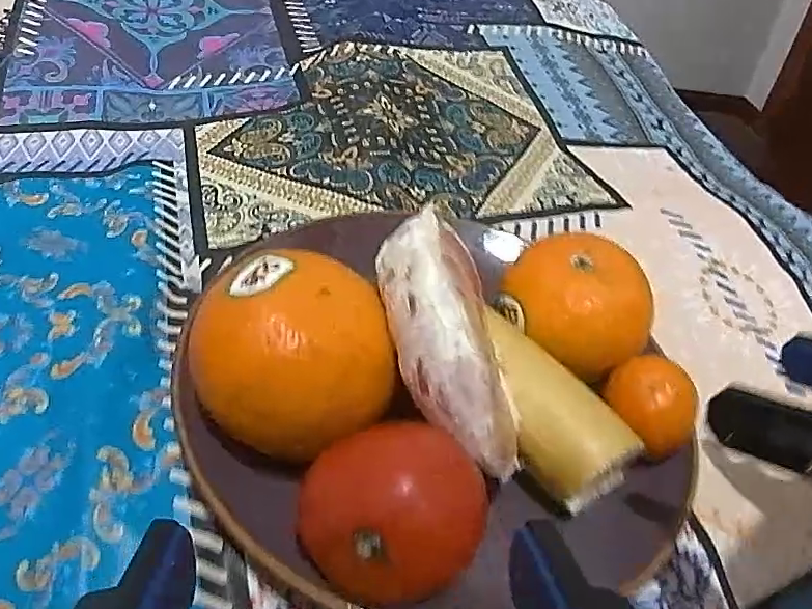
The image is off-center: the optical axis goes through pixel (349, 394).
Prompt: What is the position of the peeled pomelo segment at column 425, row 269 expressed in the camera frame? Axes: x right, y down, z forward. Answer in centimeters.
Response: (2.1, -2.9, 18.6)

